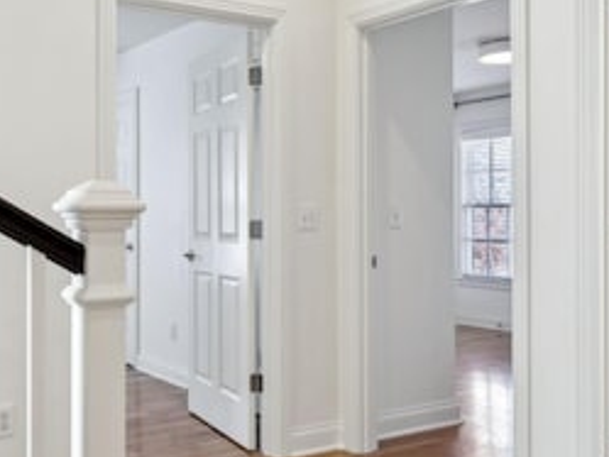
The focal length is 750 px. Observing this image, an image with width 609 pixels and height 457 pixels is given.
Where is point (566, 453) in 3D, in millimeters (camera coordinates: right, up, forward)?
(889, -790, 2858)

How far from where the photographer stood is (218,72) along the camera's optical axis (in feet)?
13.0

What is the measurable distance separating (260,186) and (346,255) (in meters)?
0.52

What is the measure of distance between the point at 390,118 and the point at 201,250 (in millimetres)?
1227

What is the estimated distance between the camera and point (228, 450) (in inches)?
141

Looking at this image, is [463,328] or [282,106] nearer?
[282,106]

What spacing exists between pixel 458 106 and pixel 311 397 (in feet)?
17.8

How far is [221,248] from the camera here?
12.9ft

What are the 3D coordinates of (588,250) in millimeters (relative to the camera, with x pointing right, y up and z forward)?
(939, -74, 2789)

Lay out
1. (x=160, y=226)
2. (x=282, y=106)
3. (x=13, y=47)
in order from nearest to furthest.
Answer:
(x=13, y=47)
(x=282, y=106)
(x=160, y=226)

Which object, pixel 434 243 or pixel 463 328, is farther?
pixel 463 328

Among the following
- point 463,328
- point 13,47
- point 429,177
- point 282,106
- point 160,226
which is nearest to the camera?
point 13,47

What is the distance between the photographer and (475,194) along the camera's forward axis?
8.43 m

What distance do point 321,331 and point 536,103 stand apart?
140cm

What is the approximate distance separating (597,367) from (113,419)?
1.86 metres

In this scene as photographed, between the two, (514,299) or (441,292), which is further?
(441,292)

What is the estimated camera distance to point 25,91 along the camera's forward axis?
2711 millimetres

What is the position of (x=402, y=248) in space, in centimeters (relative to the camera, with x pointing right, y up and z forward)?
(48, -10, 409)

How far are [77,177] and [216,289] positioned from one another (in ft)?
4.28

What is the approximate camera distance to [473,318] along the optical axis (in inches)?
330

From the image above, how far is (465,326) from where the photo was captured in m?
8.36

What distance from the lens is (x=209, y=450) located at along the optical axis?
3581mm

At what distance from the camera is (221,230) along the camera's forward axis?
12.9 ft
